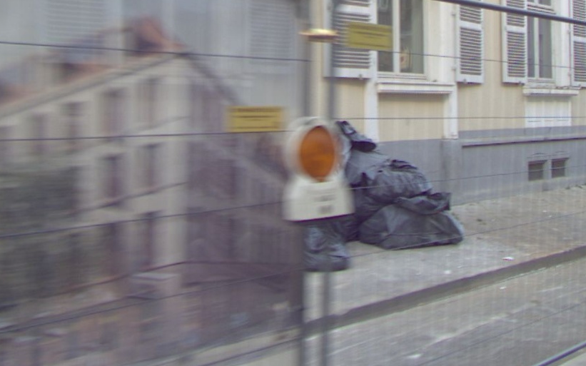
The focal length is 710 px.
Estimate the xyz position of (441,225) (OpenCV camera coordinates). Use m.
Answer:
(1.65, 0.44, 8.10)

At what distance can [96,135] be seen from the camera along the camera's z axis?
6.75 ft

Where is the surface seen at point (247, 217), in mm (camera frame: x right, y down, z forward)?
(-467, 324, 7177)

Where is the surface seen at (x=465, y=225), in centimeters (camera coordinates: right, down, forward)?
(195, 44, 822)

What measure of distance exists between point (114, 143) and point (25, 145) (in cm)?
28

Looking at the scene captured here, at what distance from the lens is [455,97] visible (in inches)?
430

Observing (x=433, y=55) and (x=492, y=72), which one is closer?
(x=433, y=55)

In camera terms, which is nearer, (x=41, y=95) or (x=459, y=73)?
(x=41, y=95)

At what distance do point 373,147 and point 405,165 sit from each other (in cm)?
57

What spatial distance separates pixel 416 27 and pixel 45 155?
981cm

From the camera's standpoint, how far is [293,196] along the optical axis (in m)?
7.72

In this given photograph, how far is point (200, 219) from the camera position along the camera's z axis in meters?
6.96

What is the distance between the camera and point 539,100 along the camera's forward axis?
12.7 m

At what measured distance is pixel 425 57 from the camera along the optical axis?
10967mm

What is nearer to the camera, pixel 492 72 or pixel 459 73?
pixel 459 73

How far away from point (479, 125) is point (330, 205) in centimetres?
467

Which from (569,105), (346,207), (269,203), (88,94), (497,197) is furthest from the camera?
(569,105)

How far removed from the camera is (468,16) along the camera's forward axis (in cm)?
1096

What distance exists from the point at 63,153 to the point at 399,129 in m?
8.44

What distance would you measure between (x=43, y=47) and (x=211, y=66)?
23.4 inches

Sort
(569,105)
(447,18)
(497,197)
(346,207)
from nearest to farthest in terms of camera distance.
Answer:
(346,207)
(447,18)
(497,197)
(569,105)

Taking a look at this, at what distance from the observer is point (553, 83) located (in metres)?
12.8

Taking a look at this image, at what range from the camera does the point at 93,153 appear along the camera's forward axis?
2.03m
